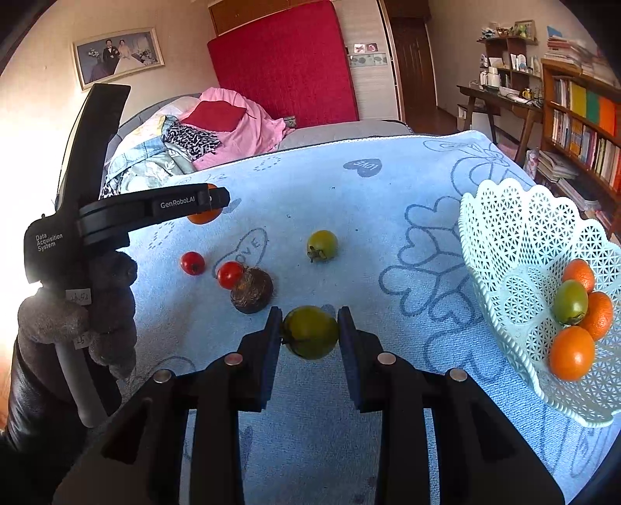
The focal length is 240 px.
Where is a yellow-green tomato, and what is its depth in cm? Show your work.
Pixel: (322, 245)
Endpoints: (306, 246), (338, 245)
Size in the image = sqrt((338 - 306)^2 + (246 - 245)^2) = 32 px
Physical size: about 2.9 cm
Distance from the camera = focal length * physical size / size in the image = 240 * 2.9 / 32 = 21.8 cm
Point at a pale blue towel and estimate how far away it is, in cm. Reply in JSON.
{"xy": [349, 202], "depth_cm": 28.4}
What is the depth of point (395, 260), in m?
0.203
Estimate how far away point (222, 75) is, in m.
2.484
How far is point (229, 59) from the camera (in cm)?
230.4
